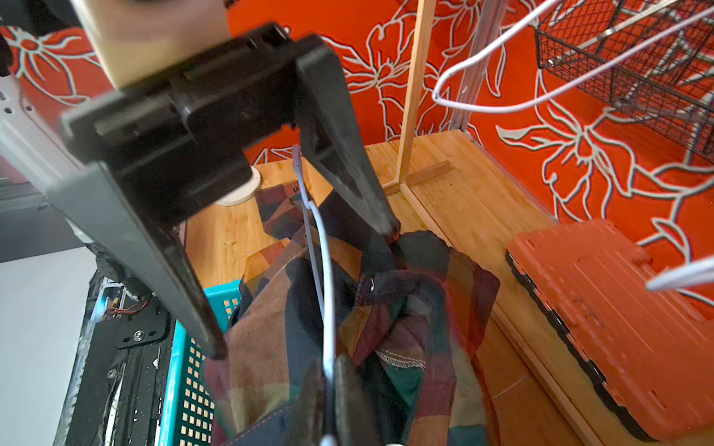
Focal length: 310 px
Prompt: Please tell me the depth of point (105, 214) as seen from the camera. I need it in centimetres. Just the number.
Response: 9.7

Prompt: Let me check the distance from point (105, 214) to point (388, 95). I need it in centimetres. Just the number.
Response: 75.0

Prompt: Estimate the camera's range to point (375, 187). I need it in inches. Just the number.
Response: 5.4

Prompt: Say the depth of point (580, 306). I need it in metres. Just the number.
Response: 0.461

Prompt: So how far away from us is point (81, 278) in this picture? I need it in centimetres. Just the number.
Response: 48.8

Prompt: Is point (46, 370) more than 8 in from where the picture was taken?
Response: yes

